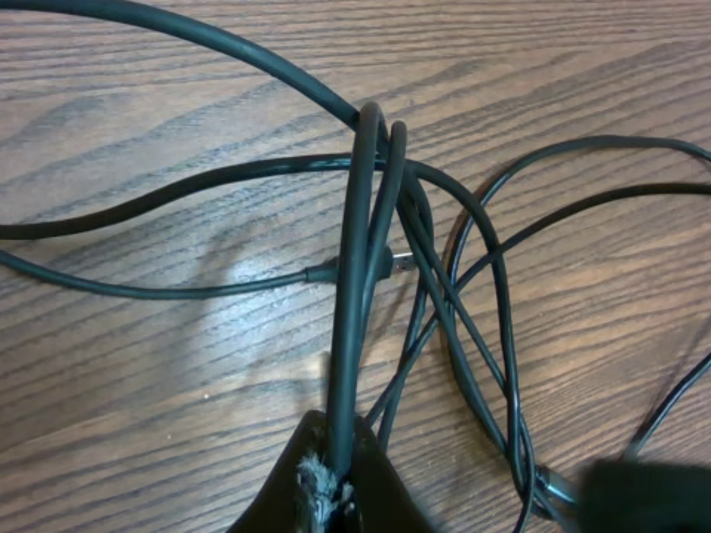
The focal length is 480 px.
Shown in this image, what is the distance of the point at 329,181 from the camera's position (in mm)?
214

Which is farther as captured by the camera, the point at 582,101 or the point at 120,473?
the point at 582,101

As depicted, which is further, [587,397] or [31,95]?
[587,397]

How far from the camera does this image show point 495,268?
0.787 feet

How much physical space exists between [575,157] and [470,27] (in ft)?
0.303

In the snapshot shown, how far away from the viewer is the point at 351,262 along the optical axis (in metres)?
0.072

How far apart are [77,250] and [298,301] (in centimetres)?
8.6

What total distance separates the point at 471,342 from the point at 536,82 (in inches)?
5.90

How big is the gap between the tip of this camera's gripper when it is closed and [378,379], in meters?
0.119

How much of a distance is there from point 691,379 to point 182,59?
320 mm

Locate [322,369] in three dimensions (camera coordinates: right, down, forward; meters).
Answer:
(-0.014, 0.043, 0.203)

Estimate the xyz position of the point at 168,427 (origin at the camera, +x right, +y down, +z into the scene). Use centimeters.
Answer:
(-7.0, 6.0, 17.8)

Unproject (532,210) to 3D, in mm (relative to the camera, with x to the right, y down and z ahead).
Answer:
(93, -29, 256)

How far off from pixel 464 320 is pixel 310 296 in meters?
0.073

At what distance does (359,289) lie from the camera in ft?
0.235

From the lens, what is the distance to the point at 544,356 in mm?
248

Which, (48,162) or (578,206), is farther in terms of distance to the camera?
(578,206)

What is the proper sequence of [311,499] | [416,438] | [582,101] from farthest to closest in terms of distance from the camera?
1. [582,101]
2. [416,438]
3. [311,499]

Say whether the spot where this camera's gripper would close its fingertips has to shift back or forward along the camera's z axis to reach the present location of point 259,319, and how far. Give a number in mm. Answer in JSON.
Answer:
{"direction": "forward", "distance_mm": 100}

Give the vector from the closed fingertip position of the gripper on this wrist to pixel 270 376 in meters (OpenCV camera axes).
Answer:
(-0.031, 0.011, 0.099)

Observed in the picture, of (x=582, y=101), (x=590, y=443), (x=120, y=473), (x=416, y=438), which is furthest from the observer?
(x=582, y=101)

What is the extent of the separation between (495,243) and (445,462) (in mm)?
106

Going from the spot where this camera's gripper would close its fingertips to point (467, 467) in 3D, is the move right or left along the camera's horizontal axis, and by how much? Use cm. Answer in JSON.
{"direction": "right", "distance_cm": 5.5}

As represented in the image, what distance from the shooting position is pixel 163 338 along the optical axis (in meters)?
0.180

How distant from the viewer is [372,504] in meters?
0.060

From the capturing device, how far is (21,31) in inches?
6.84

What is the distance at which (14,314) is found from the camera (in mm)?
163
